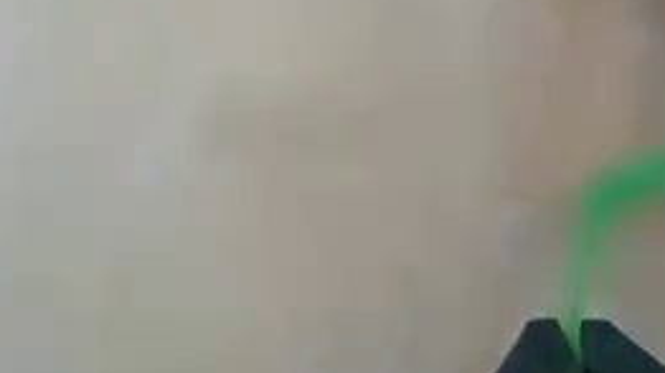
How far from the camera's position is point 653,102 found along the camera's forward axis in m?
0.14

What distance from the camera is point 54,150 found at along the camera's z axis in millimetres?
127

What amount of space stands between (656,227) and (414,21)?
5.4 cm

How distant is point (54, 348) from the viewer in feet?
0.38

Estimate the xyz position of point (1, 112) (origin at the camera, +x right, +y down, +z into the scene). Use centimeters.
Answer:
(-4.5, -1.0, 12.8)

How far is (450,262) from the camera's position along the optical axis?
0.419ft

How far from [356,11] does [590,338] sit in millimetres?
72

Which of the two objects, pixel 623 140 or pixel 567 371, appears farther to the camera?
pixel 623 140

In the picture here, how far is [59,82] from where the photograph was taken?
0.430 feet

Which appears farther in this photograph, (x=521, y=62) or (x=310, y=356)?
(x=521, y=62)

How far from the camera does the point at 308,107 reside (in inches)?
5.29

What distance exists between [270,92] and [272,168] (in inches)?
0.50

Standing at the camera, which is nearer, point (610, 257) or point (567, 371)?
point (567, 371)

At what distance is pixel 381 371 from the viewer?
12.1 centimetres

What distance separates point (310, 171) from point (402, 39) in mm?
29

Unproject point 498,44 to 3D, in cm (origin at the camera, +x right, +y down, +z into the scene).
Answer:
(2.9, -2.5, 14.3)

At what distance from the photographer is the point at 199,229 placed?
125mm
